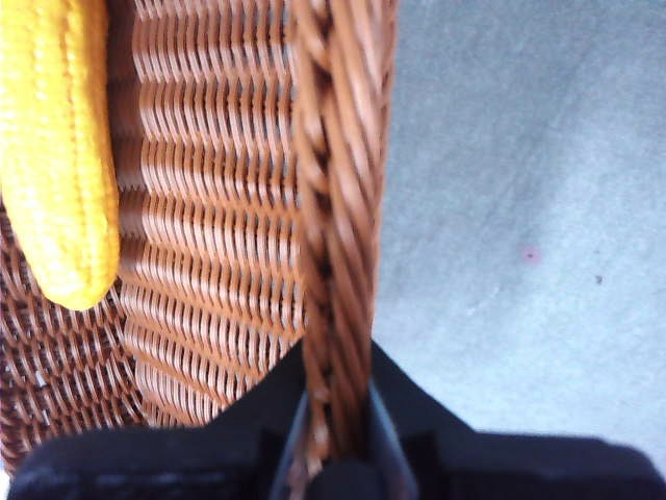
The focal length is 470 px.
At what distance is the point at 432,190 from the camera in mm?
257

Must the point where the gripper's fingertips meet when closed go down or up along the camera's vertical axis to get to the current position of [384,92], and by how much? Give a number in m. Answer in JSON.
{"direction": "up", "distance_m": 0.054}

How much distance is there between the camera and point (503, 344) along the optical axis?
0.277 m

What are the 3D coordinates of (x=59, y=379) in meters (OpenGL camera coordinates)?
(-0.138, -0.064, -0.231)

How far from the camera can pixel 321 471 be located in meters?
0.074

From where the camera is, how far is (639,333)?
0.264 metres

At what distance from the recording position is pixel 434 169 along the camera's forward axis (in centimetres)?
25.3

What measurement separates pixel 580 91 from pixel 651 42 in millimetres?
38

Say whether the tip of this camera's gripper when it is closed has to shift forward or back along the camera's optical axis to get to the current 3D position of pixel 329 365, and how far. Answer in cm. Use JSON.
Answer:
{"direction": "back", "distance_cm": 3.7}

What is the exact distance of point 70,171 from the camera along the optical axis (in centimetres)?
19.6

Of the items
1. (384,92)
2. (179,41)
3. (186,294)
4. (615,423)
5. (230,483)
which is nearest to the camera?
(230,483)

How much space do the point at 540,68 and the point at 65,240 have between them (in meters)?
0.236

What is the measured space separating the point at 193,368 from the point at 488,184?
0.573 feet

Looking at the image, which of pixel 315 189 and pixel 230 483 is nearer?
pixel 230 483

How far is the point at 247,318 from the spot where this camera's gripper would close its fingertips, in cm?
6.3

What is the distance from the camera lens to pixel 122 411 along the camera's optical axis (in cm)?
24.3

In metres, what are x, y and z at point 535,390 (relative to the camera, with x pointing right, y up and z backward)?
(0.116, -0.085, -0.282)

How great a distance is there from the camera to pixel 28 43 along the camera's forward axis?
18.1cm

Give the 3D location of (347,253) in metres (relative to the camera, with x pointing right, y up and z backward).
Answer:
(0.001, -0.001, -0.090)

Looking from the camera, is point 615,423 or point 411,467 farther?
point 615,423

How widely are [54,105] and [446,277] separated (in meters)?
0.208

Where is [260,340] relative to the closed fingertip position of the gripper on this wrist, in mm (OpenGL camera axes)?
(-31, -10, -49)

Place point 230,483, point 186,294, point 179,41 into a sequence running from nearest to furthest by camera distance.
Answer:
point 230,483
point 179,41
point 186,294

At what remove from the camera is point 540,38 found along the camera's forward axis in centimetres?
23.1

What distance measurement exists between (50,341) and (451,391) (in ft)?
0.728

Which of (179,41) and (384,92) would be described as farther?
(179,41)
